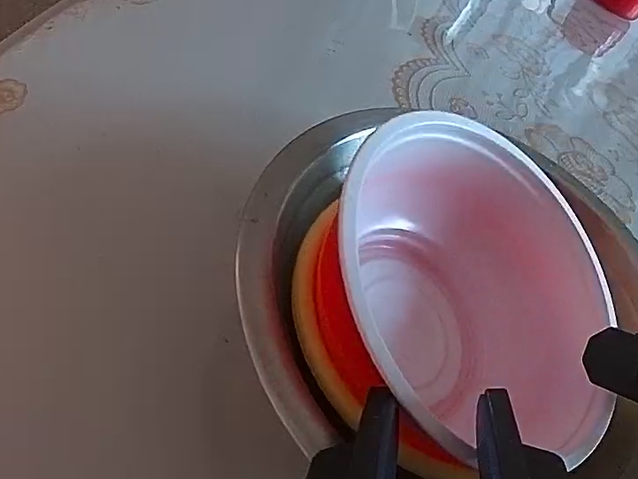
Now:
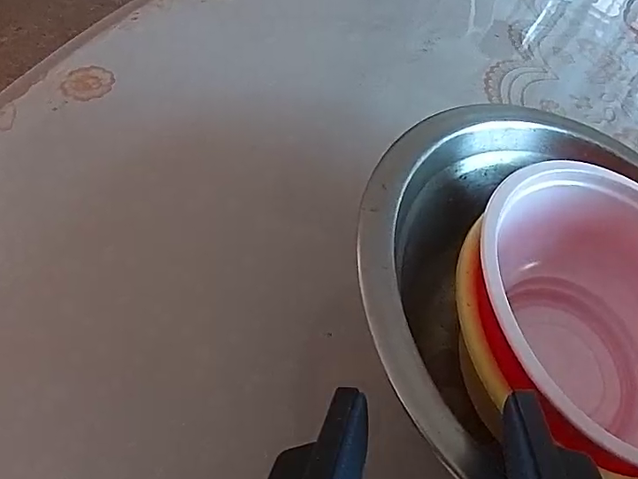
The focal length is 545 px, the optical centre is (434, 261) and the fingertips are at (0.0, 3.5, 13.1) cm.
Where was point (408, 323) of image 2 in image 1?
[282, 330]
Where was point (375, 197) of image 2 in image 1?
[257, 206]
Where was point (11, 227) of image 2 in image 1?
out of view
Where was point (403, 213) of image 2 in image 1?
[286, 221]
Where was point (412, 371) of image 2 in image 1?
[284, 376]
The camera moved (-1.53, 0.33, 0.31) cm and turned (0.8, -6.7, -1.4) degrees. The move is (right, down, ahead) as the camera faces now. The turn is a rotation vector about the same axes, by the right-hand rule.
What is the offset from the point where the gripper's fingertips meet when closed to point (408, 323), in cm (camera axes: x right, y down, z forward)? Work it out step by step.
Match in image 1: (282, 330)
Lens distortion: small
With the camera's turn undone = (282, 330) rotated by (-0.8, 6.7, 1.4) degrees = (347, 333)
Shift in x = 347 - 408 = -61 px
Pixels from centre = 347 - 434 = -87 px
Depth = (focal length × move right - pixels from centre × move ahead) / shift = (545 × (-1.53) - (-87) × 0.31) / (-61) = (-833.85 - (-26.97)) / (-61) = -806.88 / (-61) = 13.2 cm
Right of the camera = (x - centre x) × depth / focal length = (408 - 434) × 13.2 / 545 = -0.6 cm
Down from the camera = (y - centre y) × depth / focal length = (323 - 261) × 13.2 / 545 = 1.5 cm
From the fingertips = (right, down, depth) - fingertips = (-0.6, 1.5, 13.2) - (0.0, 3.5, 13.1) = (-0.6, -2.0, 0.1) cm
Would the fingertips close on that exact spot? no
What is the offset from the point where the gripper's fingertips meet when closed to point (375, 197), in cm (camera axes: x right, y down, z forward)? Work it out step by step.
Match in image 1: (257, 206)
Lens distortion: too large to triangulate
Depth ≈ 14.5 cm
Right of the camera = (x - centre x) × depth / focal length = (375 - 434) × 14.5 / 545 = -1.6 cm
Down from the camera = (y - centre y) × depth / focal length = (197 - 261) × 14.5 / 545 = -1.7 cm
From the fingertips = (right, down, depth) - fingertips = (-1.6, -1.7, 14.5) - (0.0, 3.5, 13.1) = (-1.6, -5.2, 1.4) cm
Would the fingertips close on that exact spot? no
